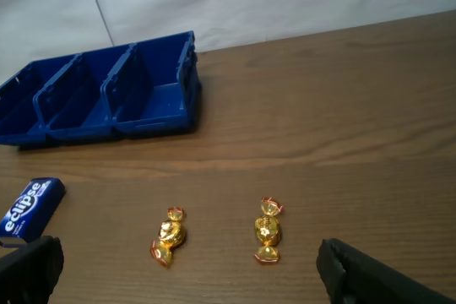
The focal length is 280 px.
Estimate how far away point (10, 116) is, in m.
0.42
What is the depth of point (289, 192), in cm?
26.3
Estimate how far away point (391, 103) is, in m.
0.33
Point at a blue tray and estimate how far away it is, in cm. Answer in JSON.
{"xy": [116, 92], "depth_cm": 36.0}
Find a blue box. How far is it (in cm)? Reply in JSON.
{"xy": [22, 225], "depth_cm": 27.3}
